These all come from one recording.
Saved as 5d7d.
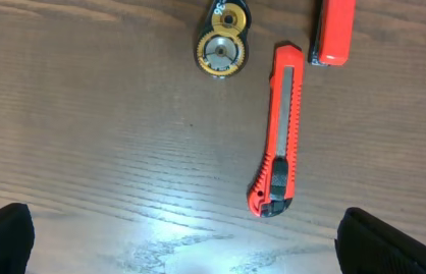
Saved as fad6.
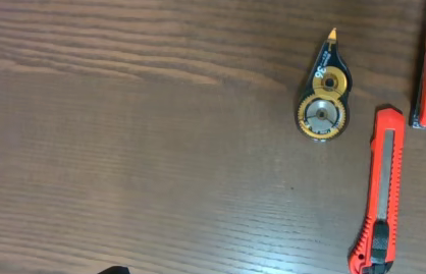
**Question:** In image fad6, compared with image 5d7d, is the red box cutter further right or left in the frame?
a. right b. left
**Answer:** a

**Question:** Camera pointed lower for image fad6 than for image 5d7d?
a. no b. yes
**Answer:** a

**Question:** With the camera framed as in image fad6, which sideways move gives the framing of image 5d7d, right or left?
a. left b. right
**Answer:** b

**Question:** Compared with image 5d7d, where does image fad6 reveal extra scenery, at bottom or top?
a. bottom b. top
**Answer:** b

